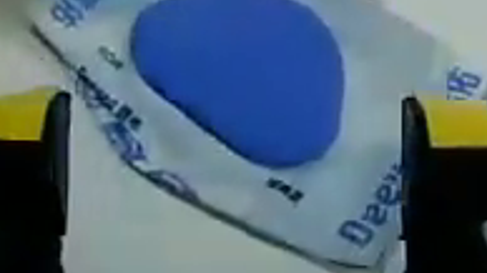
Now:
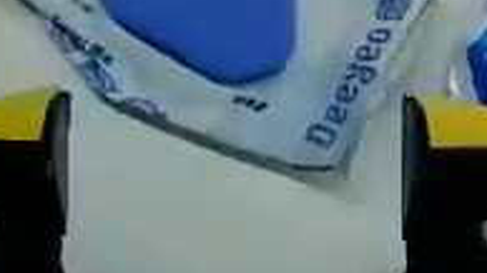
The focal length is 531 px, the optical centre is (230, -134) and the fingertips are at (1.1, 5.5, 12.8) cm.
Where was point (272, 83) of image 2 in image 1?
[310, 171]
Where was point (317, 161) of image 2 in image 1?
[351, 259]
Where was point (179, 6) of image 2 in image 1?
[216, 74]
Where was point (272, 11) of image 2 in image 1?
[315, 92]
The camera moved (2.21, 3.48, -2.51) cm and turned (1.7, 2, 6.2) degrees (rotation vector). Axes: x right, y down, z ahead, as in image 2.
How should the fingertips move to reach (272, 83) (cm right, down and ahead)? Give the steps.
Match in image 1: (310, 171)
Lens distortion: too large to triangulate
Depth by eye ~ 21.2 cm
Right of the camera ~ 1.8 cm
Down from the camera ~ 9.3 cm
From the fingertips = (right, down, depth) - fingertips = (1.8, 9.3, 21.2) - (1.1, 5.5, 12.8) = (0.7, 3.8, 8.4) cm
Would the fingertips close on that exact spot? no
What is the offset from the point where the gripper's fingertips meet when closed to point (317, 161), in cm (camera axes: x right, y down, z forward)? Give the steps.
Match in image 1: (351, 259)
Lens distortion: too large to triangulate
Depth by eye ~ 17.8 cm
Right of the camera ~ 3.3 cm
Down from the camera ~ 11.3 cm
From the fingertips = (right, down, depth) - fingertips = (3.3, 11.3, 17.8) - (1.1, 5.5, 12.8) = (2.2, 5.8, 5.0) cm
Would the fingertips close on that exact spot? no
